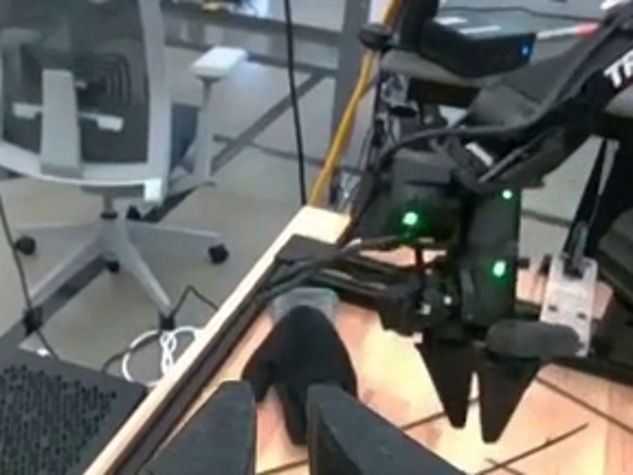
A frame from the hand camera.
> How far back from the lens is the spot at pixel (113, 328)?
209.8 cm
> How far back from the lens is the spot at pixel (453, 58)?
108.3 cm
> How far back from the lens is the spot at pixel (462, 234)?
60.0 cm
